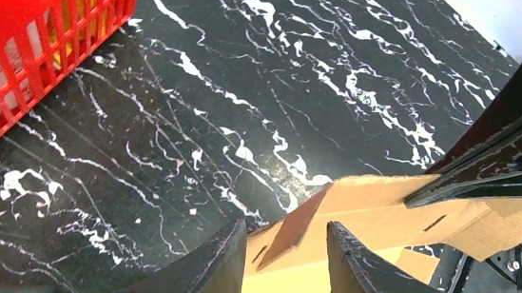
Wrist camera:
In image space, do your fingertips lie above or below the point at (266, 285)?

above

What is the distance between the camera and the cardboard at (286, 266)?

28.9 cm

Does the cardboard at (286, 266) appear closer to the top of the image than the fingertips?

no

